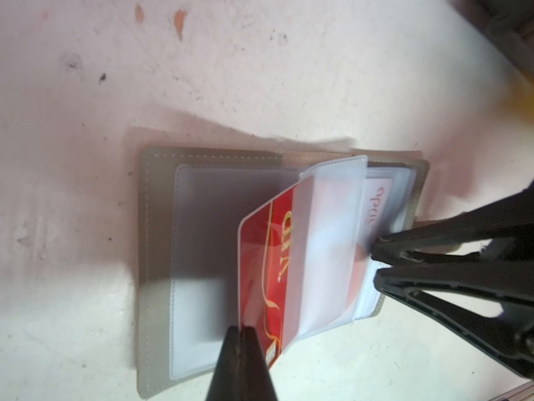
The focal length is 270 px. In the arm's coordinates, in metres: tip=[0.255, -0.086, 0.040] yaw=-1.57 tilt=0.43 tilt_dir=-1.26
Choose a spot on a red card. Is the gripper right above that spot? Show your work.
Red card: pixel (263, 267)
Spot straight below the gripper: (209, 291)
Error right in the image: about 0.018 m
Error up in the image: about 0.017 m
Image right, in the arm's axes = (cos(yaw), sin(yaw)) = (cos(-1.57), sin(-1.57)) = (0.001, -1.000)
Image up, in the arm's axes = (-sin(yaw), cos(yaw)) = (1.000, 0.001)
Move = error right * image right + error up * image up = 0.018 * (0.001, -1.000) + 0.017 * (1.000, 0.001) = (0.017, -0.018) m
Goal = tip + move = (0.255, -0.086) + (0.017, -0.018) = (0.272, -0.104) m
Length of the move = sqrt(0.017^2 + (-0.018)^2) = 0.025 m
Lined up (within 0.02 m)? 0.025 >= 0.02, so no
